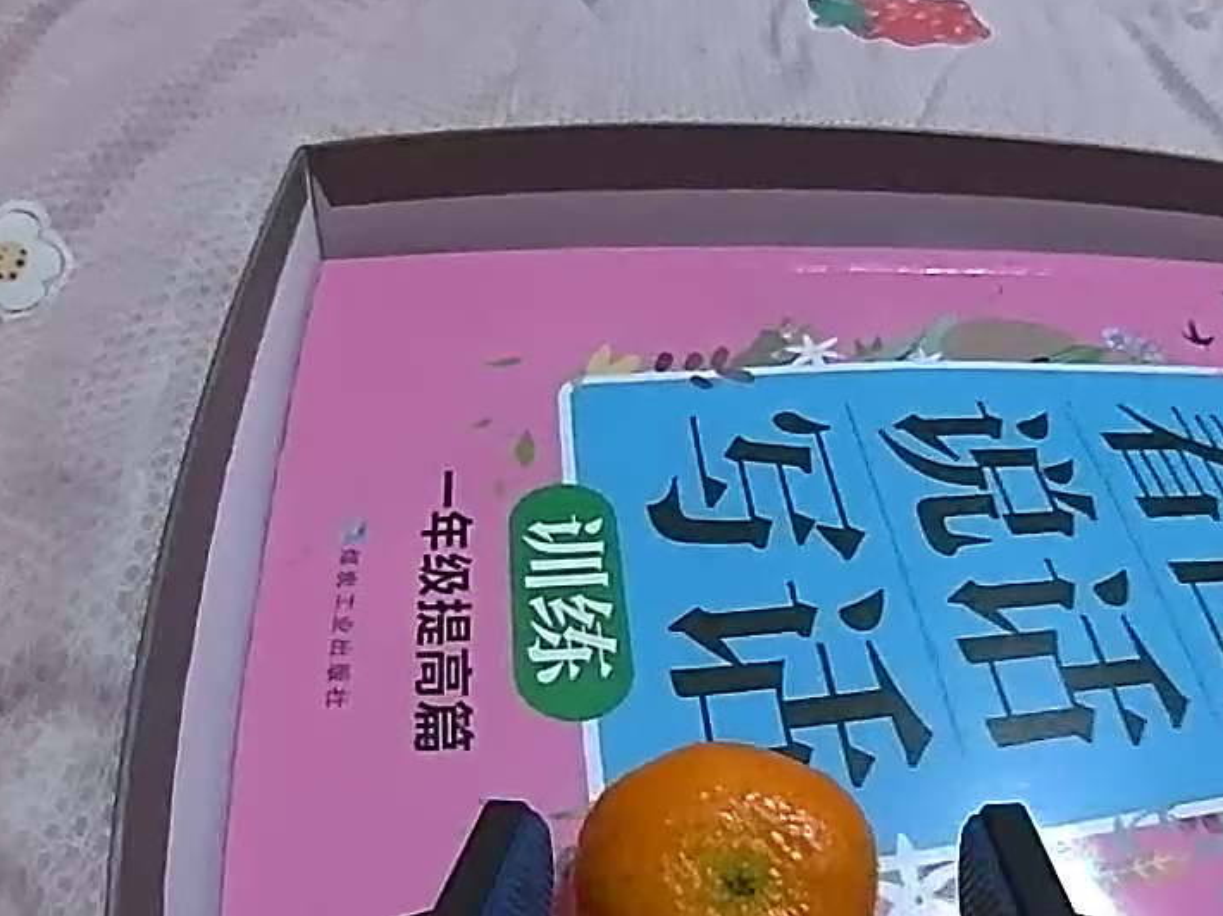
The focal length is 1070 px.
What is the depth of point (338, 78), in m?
0.284
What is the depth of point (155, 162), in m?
0.243
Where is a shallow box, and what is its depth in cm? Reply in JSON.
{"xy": [233, 340], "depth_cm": 17.8}
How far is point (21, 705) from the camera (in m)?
0.152
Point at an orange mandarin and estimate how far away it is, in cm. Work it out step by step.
Position in the image: (727, 894)
Endpoints: (574, 895), (879, 895)
Apparent span = 879 - 574 = 305 px
Real span ≈ 3.7 cm
Distance = focal length × real span / apparent span = 1070 × 3.7 / 305 = 13.0 cm
